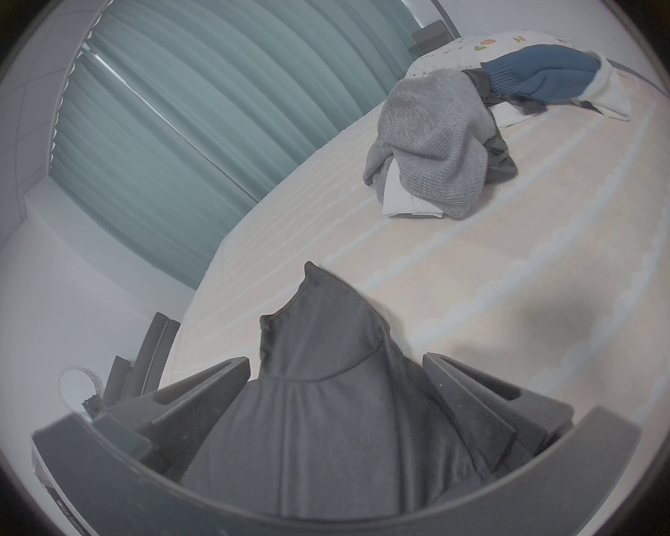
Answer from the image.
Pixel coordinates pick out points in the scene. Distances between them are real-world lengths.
the spot at [415, 272] distance from the spot at [471, 148]	13.3 cm
straight-line distance the spot at [349, 325] to the spot at [166, 173]	186.3 cm
spatial distance the spot at [471, 286] to the spot at [321, 212]	33.1 cm
depth at the spot at [321, 212]	40.4 cm
the spot at [471, 286] depth	13.9 cm
